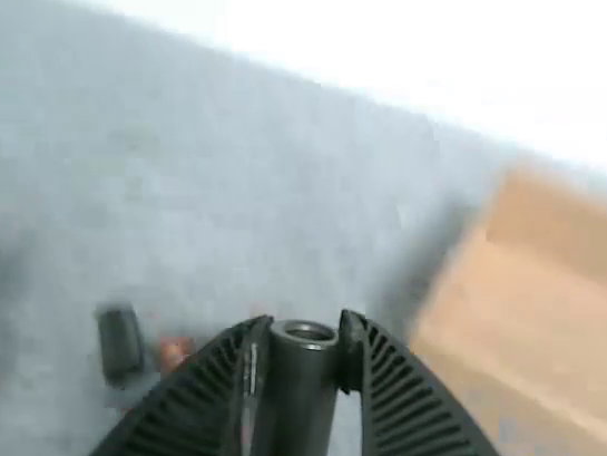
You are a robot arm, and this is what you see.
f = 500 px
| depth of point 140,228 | 29.3 centimetres |
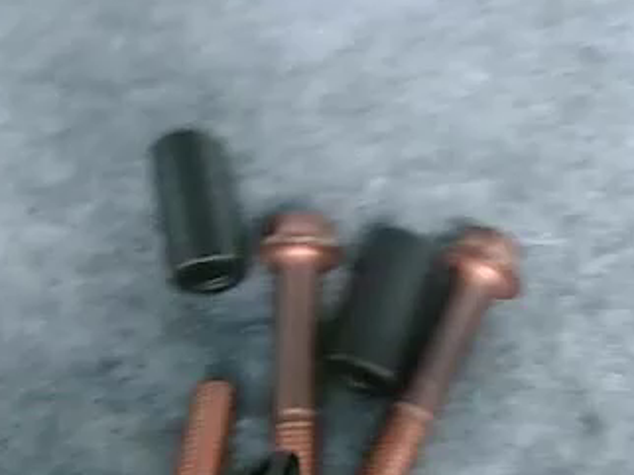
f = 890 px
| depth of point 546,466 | 18.3 centimetres |
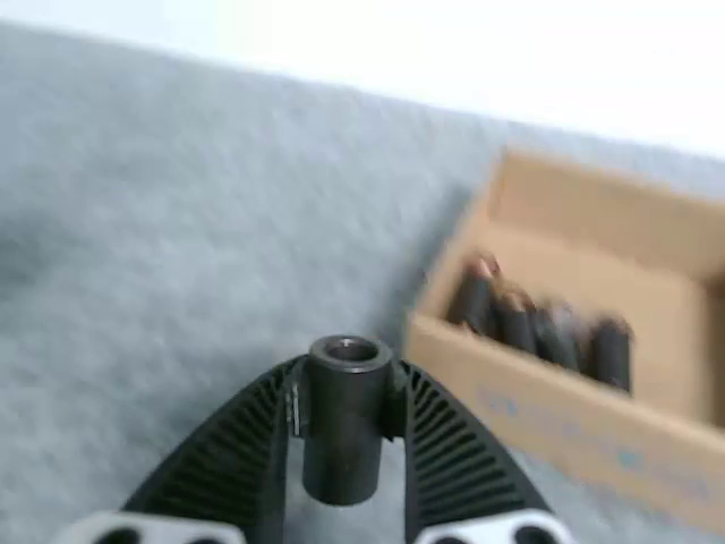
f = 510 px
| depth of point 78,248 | 28.9 centimetres |
